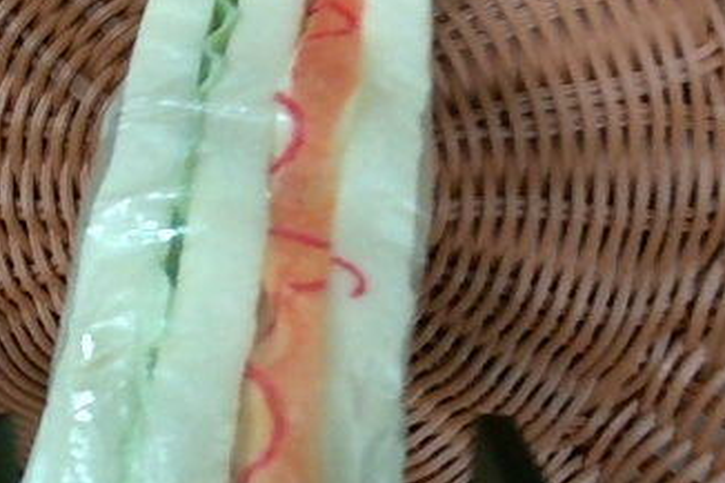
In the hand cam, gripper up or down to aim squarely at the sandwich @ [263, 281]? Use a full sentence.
In the camera picture, the vertical way to aim at the sandwich @ [263, 281] is up.
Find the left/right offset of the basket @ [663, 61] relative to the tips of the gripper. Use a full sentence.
The side offset from the fingertips to the basket @ [663, 61] works out to 8.7 cm to the right.
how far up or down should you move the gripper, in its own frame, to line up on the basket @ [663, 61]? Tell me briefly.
Go 6.9 cm up.
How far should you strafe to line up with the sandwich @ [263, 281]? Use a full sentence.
The off-center distance of the sandwich @ [263, 281] from the gripper centerline is 0.5 cm to the right.
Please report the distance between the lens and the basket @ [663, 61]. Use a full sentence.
From where the picture was taken, the basket @ [663, 61] is about 18.4 cm away.
